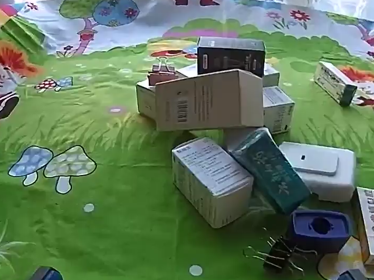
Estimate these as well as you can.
How wide is the teal box at <271, 169> where the fingers would close on it (cm)? Round it. Digits only. Answer: 3
What is the distance between the camera and the teal box at <271, 169> (cm)? Round it. Digits only. Answer: 26
I'm trying to tell which is farther from the camera, the tan carton at <210, 101> or the black binder clip at <279, 257>. Answer: tan carton
Please estimate the real-world length of the teal box at <271, 169>, taking its longest visible dimension. (Unit: cm) Round it. Digits only. Answer: 7
